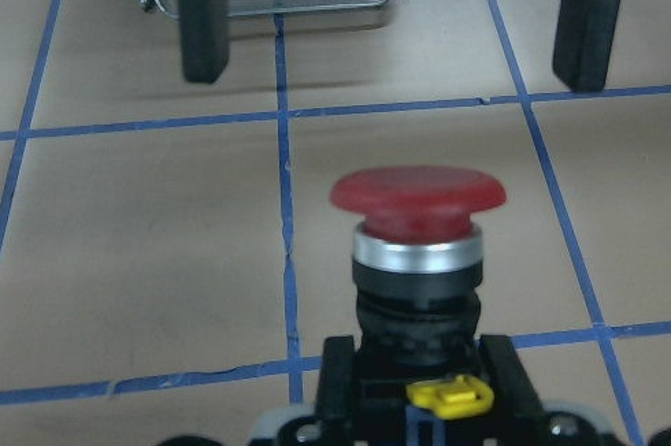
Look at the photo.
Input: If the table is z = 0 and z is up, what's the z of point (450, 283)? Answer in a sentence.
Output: Measured up from the table, point (450, 283) is at 363 millimetres.
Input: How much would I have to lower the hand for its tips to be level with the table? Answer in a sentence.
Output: To bring its tips level with the table, the hand must descend 320 millimetres.
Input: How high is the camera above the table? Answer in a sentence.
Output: The camera is 485 millimetres above the table.
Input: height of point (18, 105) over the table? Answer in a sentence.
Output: Measured up from the table, point (18, 105) is at 0 millimetres.
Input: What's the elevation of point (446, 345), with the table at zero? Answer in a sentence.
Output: Measured up from the table, point (446, 345) is at 352 millimetres.
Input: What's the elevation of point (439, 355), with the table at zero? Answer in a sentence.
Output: Point (439, 355) is 351 millimetres above the table.
